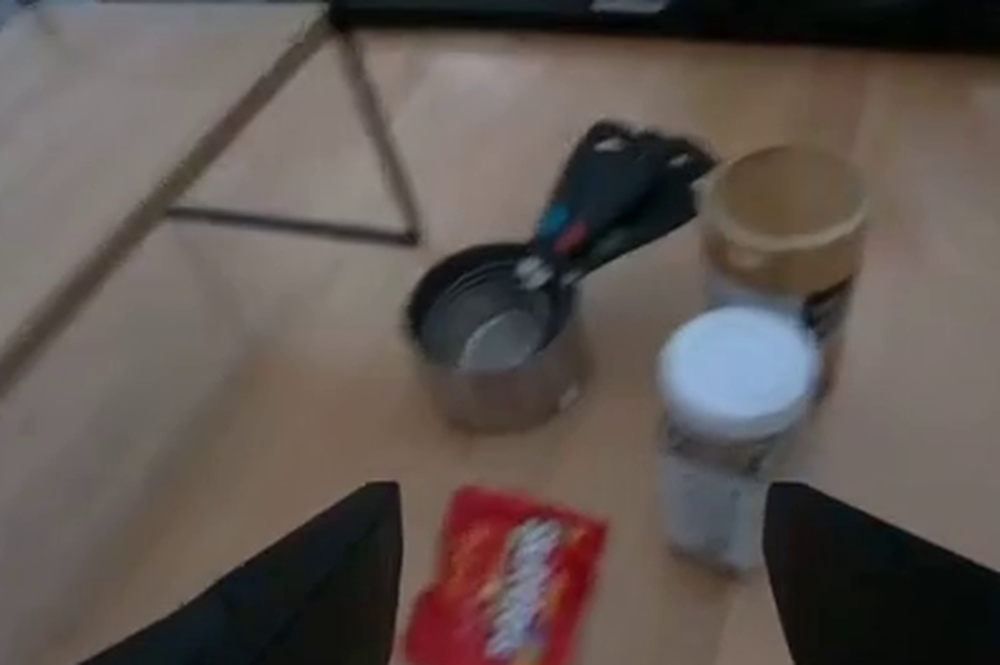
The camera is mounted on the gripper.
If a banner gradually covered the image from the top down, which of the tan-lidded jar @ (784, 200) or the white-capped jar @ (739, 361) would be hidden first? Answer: the tan-lidded jar
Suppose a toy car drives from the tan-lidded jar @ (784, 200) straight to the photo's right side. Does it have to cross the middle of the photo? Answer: no
